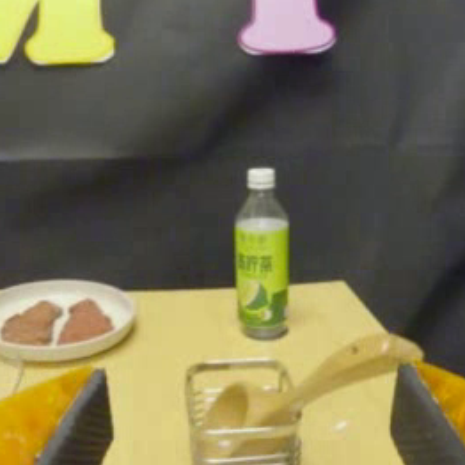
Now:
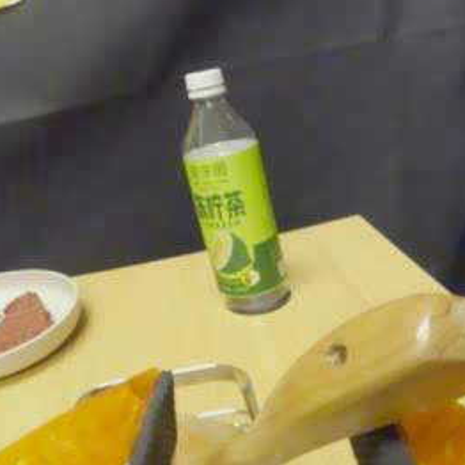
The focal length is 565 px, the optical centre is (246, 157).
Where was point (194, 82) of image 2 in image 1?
[254, 176]
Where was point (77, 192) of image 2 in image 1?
[120, 224]
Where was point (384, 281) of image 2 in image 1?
[351, 331]
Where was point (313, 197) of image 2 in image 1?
[313, 263]
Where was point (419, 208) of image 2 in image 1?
[388, 280]
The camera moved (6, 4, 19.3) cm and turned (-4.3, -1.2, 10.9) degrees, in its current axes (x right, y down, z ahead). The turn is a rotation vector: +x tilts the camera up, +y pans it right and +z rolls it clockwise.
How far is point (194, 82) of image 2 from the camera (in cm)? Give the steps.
Same point in image 1: (254, 176)
Lens distortion: too large to triangulate
Depth ≈ 44.0 cm
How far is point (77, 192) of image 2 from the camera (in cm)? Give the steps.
Same point in image 1: (120, 224)
Lens distortion: too large to triangulate
Depth ≈ 74.4 cm
